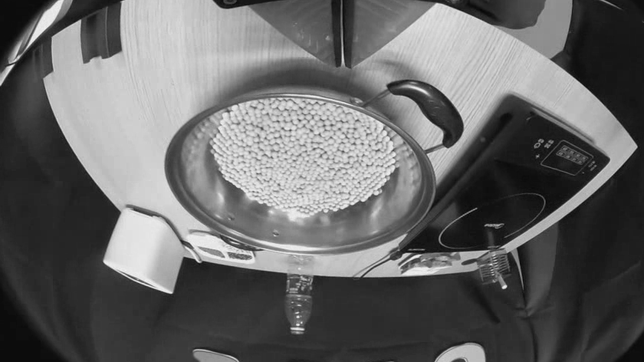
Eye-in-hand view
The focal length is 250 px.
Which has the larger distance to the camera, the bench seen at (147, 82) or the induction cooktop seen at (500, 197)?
The induction cooktop
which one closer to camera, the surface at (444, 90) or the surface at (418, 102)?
The surface at (418, 102)
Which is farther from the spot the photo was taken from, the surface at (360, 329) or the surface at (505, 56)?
The surface at (360, 329)
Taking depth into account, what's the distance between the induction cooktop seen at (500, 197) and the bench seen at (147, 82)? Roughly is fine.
452 millimetres
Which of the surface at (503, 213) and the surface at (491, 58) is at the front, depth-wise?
The surface at (491, 58)
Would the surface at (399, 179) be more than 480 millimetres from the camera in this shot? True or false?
False
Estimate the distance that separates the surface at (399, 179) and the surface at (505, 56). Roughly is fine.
194 millimetres
